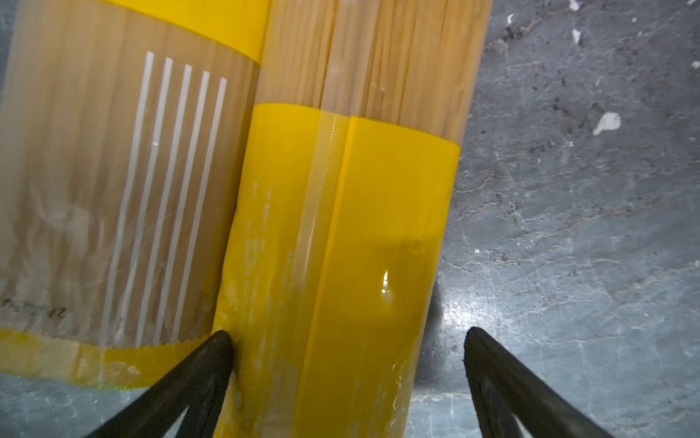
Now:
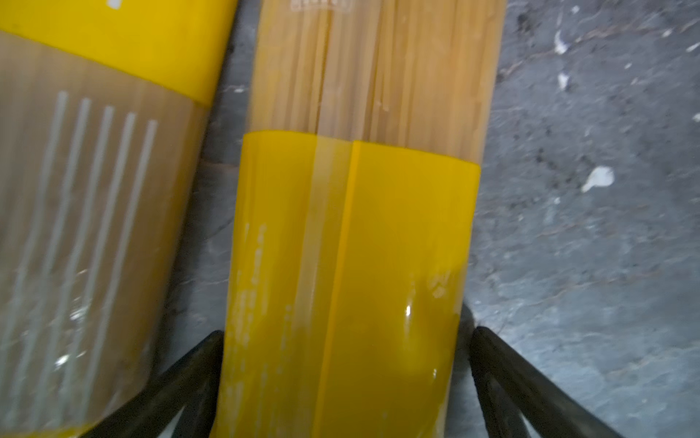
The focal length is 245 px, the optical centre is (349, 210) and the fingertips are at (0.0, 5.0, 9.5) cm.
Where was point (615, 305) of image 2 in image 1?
[622, 234]
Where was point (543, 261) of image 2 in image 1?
[559, 197]
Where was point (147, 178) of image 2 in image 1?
[219, 130]
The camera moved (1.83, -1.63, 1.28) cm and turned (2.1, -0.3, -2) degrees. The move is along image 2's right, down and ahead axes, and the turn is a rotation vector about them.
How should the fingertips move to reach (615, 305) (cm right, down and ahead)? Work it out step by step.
Same point in image 1: (622, 234)
Lens distortion: small
Without the rotation = (622, 234) rotated by (-2.1, 0.3, 2) degrees = (625, 253)
Disparity in y = 253 - 305 = -52 px
Pixels from centre = 253 - 210 = 43 px
Depth = (focal length × move down - pixels from centre × move ahead) / disparity = (245 × (-1.63) - 43 × 1.28) / (-52) = (-399.35 - 55.04) / (-52) = -454.39 / (-52) = 8.7 cm
Right of the camera ≈ 9.5 cm
Down from the camera ≈ 3.2 cm
Offset = (right, down, depth) - fingertips = (9.5, 3.2, 8.7) - (0.0, 5.0, 9.5) = (9.5, -1.8, -0.8) cm
Would closing now pinch that exact spot? no
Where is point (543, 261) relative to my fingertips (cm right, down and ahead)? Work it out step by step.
Same point in image 1: (559, 197)
Lens distortion: small, but non-square pixels can throw off triangulation
Depth ≈ 9.5 cm
Right of the camera ≈ 7.5 cm
Down from the camera ≈ 1.8 cm
Offset = (right, down, depth) - fingertips = (7.5, 1.8, 9.5) - (0.0, 5.0, 9.5) = (7.5, -3.2, 0.0) cm
Would closing now pinch that exact spot? no
